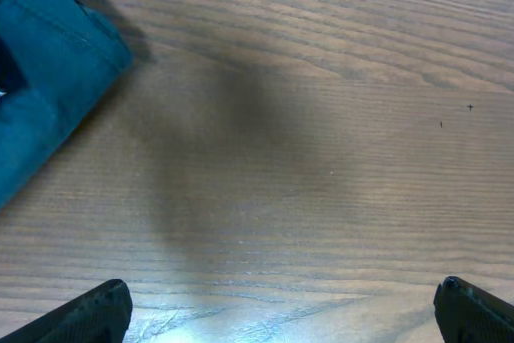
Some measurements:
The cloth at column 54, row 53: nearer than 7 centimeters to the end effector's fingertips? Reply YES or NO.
NO.
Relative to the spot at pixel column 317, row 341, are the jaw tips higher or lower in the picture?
Higher.
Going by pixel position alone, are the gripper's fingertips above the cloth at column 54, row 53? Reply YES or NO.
NO.
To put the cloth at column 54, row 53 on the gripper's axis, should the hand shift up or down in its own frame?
Up.
